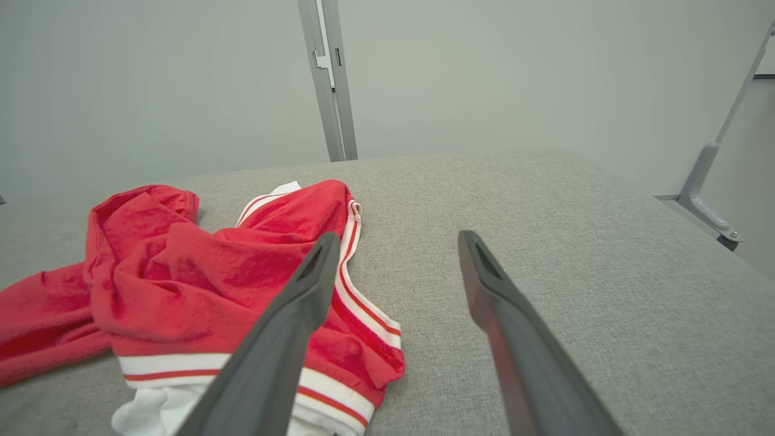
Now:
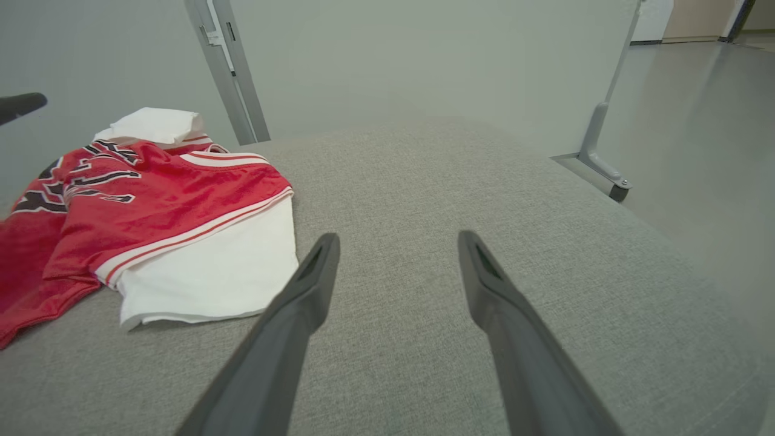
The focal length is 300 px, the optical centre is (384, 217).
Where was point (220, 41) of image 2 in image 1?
[327, 64]
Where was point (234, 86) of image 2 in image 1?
[333, 102]
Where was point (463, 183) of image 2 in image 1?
[570, 223]
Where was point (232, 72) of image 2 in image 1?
[333, 89]
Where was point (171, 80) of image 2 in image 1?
[281, 96]
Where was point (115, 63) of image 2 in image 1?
[237, 80]
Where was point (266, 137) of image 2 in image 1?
[354, 155]
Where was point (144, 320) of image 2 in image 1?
hidden
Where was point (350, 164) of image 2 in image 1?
[448, 190]
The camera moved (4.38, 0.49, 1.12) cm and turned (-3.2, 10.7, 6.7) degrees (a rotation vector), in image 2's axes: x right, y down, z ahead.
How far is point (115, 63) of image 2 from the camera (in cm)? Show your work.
In image 1: (237, 80)
Lens distortion: too large to triangulate
Depth ≈ 56.5 cm
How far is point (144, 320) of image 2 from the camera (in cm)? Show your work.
In image 1: hidden, so can't triangulate
Depth ≈ 18.5 cm
